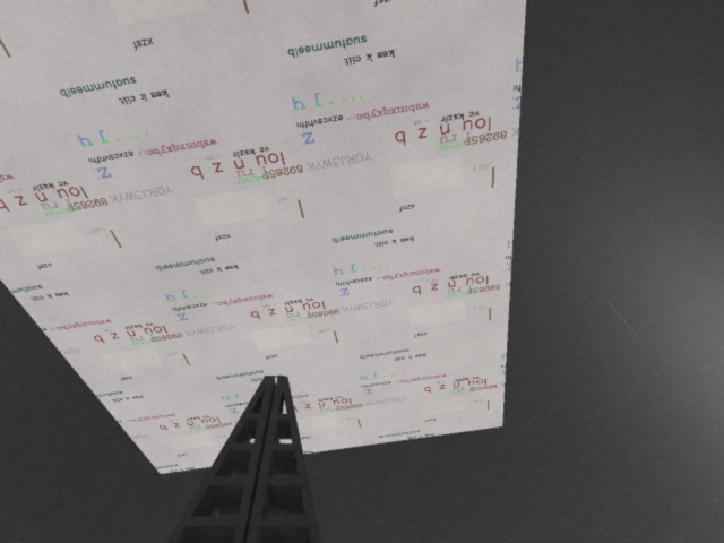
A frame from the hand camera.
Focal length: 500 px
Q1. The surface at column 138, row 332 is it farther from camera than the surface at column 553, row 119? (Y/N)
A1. Y

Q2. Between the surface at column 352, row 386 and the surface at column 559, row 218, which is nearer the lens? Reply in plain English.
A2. The surface at column 559, row 218 is closer.

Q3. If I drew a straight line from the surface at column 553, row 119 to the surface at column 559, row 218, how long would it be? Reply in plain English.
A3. 44 mm or so.

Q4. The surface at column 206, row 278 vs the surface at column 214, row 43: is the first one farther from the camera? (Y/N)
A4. Y

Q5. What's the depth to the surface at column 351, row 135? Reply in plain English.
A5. About 175 mm from the camera.

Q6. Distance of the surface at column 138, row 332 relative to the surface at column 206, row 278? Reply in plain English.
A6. 47 mm

